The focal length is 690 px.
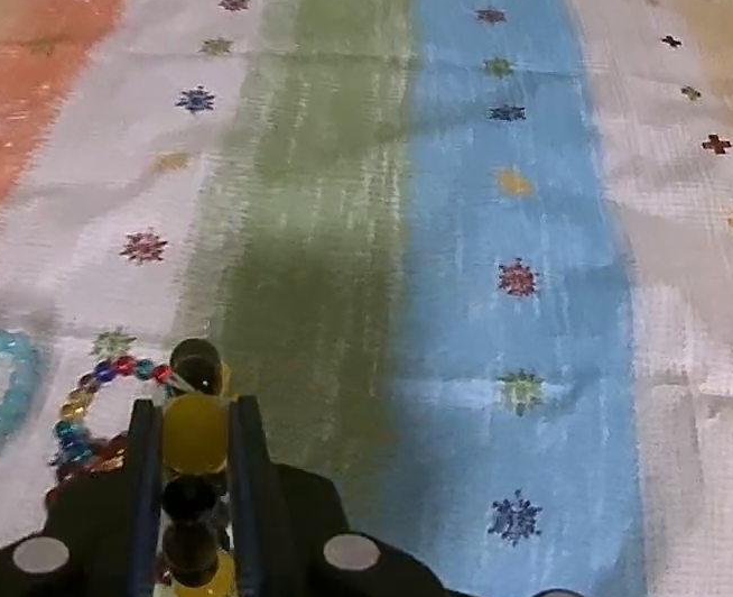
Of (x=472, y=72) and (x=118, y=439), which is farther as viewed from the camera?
(x=472, y=72)

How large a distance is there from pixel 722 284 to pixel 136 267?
0.313m

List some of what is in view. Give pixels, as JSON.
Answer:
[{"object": "multicoloured bead bracelet", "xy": [93, 407]}, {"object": "black-and-yellow bead bracelet", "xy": [196, 430]}]

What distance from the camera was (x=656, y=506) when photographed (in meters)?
0.274

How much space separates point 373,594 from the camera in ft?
0.250

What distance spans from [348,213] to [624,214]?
15.6 cm

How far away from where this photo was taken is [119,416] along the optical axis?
289 millimetres

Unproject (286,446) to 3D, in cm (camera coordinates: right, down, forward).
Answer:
(-3.3, 6.3, 28.8)

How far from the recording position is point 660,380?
1.013ft

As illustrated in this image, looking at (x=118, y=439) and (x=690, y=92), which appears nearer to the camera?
(x=118, y=439)

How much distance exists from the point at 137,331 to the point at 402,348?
4.94 inches

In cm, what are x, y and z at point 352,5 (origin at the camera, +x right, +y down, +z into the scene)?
(-0.3, -21.0, 46.8)

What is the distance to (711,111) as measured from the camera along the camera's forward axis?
1.379ft

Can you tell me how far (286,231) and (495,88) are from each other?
0.175 m

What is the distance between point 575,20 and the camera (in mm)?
470

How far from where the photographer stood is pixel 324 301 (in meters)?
0.330

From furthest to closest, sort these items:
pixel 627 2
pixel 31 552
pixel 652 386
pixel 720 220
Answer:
1. pixel 627 2
2. pixel 720 220
3. pixel 652 386
4. pixel 31 552

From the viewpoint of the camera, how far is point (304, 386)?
0.305 metres
